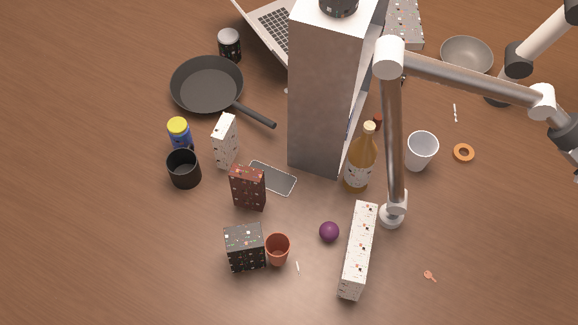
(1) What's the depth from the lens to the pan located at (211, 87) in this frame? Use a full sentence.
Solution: The pan located at (211, 87) appears at a camera distance of 169cm.
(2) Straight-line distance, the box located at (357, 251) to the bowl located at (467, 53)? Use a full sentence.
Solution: The distance of the box located at (357, 251) from the bowl located at (467, 53) is about 91cm.
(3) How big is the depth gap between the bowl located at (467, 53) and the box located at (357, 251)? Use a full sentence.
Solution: Seen from the camera, the bowl located at (467, 53) lies further off than the box located at (357, 251) by about 52cm.
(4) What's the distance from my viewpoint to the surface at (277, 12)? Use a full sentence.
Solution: The estimated depth of the surface at (277, 12) from the camera is 185cm.
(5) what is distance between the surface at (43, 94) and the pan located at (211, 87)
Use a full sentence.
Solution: In the real scene, the surface at (43, 94) and the pan located at (211, 87) are separated by 55cm, point to point.
